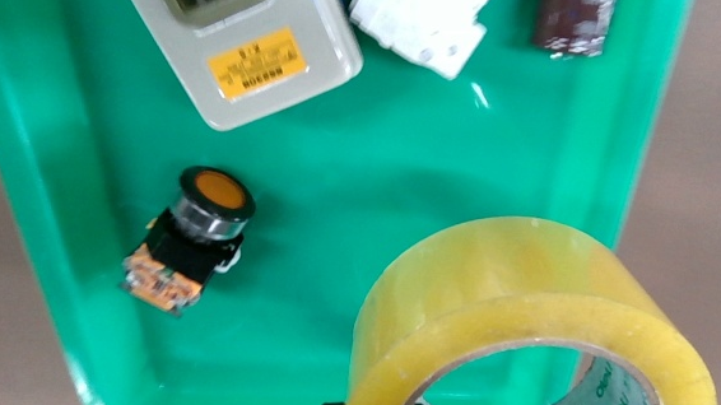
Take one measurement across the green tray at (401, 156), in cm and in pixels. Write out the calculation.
Real size: about 26.6 cm
Opposite edges: (9, 194), (631, 194)
Size in pixels = 631 - 9 = 622 px
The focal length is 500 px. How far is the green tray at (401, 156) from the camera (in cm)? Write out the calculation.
Depth = focal length * real size / size in pixels = 500 * 26.6 / 622 = 21.4 cm
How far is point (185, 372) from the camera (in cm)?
29.3
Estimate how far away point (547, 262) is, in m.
0.131
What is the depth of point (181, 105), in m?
0.215
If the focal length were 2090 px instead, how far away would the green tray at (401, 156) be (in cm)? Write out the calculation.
Depth = focal length * real size / size in pixels = 2090 * 26.6 / 622 = 89.4 cm
